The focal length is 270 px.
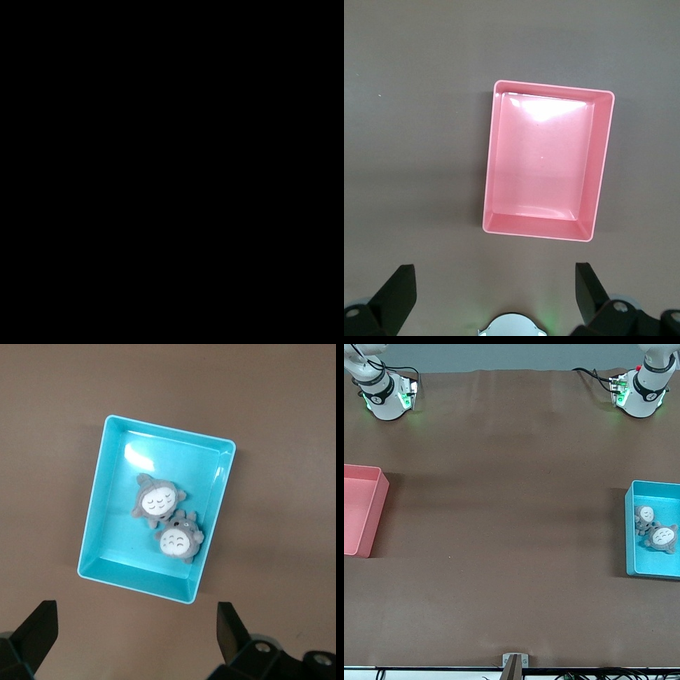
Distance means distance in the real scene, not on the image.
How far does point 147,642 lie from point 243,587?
0.880ft

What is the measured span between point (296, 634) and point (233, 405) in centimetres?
54.1

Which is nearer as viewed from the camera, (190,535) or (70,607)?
(190,535)

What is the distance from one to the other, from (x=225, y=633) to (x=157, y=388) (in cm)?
54.6

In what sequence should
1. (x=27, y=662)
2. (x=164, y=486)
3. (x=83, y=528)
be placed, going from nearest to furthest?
(x=27, y=662)
(x=164, y=486)
(x=83, y=528)

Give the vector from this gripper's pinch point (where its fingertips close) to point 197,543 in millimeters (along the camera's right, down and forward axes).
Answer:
(77, 1, 390)

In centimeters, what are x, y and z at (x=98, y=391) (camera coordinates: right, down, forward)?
(-15.0, -25.9, 57.5)

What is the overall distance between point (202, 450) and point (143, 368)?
0.689ft

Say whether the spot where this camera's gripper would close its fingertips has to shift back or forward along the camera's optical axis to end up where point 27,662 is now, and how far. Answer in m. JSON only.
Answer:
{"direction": "back", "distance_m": 0.050}

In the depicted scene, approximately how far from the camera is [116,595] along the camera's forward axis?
64.2 centimetres

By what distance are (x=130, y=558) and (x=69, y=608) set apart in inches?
7.92

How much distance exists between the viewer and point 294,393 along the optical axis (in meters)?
0.568

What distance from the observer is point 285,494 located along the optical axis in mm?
599

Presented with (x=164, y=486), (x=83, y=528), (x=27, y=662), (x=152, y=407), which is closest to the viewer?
(x=27, y=662)

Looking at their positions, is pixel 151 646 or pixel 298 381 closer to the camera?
pixel 298 381

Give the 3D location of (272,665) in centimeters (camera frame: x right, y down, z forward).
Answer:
(3.7, 5.4, 9.6)

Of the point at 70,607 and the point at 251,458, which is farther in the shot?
the point at 70,607

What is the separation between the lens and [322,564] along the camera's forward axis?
61.9 centimetres

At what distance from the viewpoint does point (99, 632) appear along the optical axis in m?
0.657

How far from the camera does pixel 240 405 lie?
57.4 centimetres

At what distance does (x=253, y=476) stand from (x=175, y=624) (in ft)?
1.278

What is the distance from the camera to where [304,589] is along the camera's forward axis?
62.9 centimetres

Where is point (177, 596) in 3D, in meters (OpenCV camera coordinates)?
(0.019, 0.172, 0.553)

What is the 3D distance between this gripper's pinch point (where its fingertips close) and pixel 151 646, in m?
0.564

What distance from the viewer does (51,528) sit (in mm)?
622

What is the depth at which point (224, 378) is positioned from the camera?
1.860ft

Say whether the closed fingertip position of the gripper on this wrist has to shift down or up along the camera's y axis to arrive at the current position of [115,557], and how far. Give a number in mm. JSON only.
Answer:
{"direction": "down", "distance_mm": 44}
